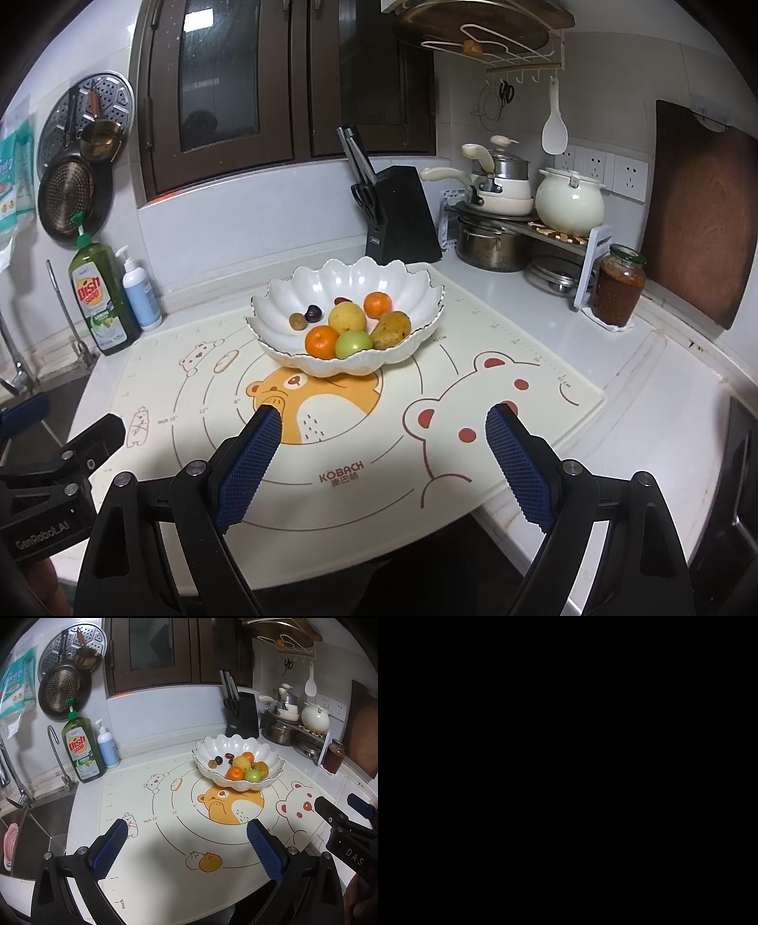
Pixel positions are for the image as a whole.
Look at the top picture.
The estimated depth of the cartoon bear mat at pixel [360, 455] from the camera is 274 mm.
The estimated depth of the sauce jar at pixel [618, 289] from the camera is 397 mm.
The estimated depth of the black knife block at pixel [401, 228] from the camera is 595 mm.
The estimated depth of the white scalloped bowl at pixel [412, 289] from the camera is 477 mm.
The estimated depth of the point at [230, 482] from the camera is 67 mm.
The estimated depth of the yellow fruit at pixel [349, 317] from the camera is 388 mm.
